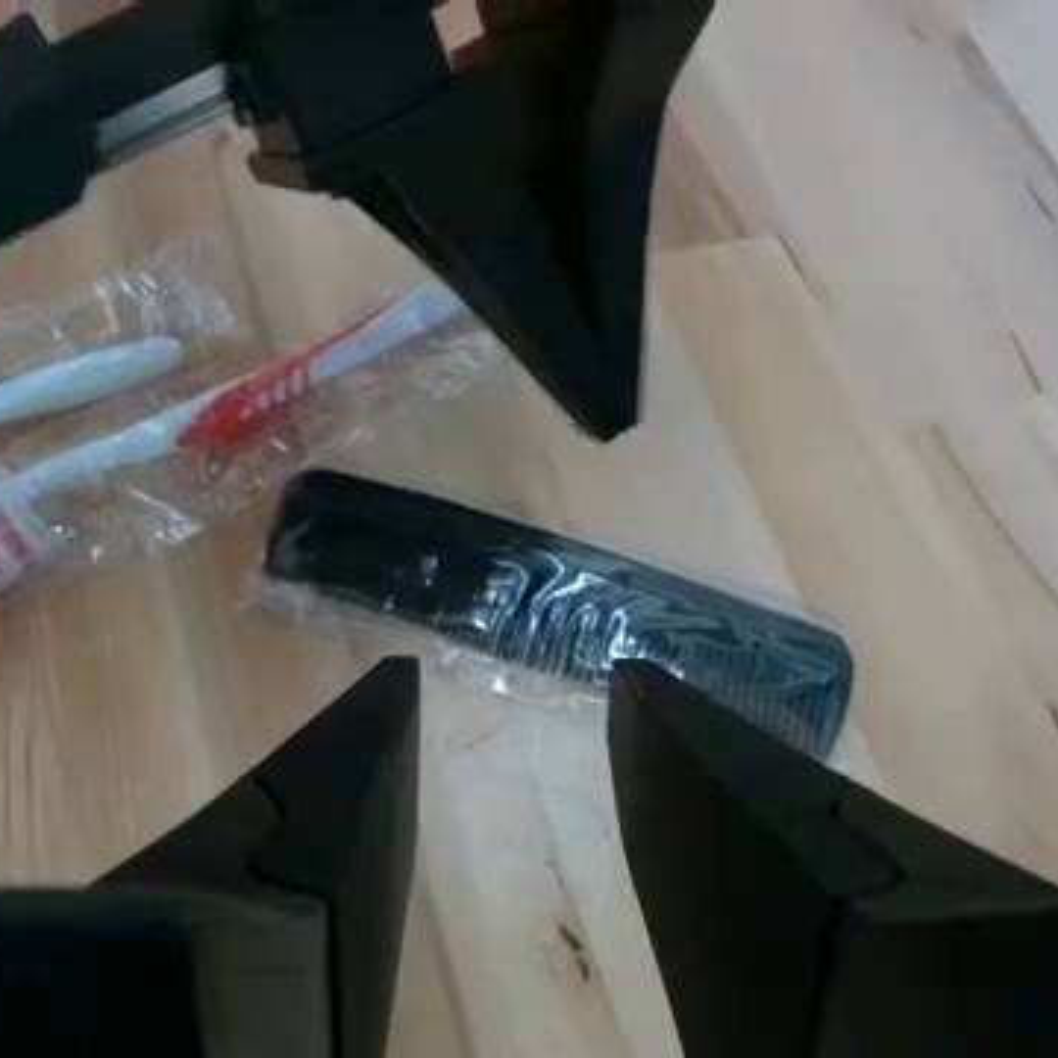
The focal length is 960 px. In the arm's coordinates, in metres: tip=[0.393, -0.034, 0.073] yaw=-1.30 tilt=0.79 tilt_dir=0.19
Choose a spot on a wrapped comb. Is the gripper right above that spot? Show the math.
Wrapped comb: pixel (556, 624)
Going straight down, the gripper lands at: (444, 812)
Gap right in the image ≈ 0.024 m
Gap up in the image ≈ 0.039 m
Image right, in the arm's axes = (cos(yaw), sin(yaw)) = (cos(-1.30), sin(-1.30)) = (0.267, -0.964)
Image up, in the arm's axes = (-sin(yaw), cos(yaw)) = (0.964, 0.267)
Move = gap right × image right + gap up × image up = 0.024 × (0.267, -0.964) + 0.039 × (0.964, 0.267) = (0.044, -0.013) m
Target = tip + move = (0.393, -0.034) + (0.044, -0.013) = (0.437, -0.047) m
Distance to move = √(0.044² + (-0.013)²) = 0.046 m
Lined up (within 0.02 m)? 0.046 ≥ 0.02, so no
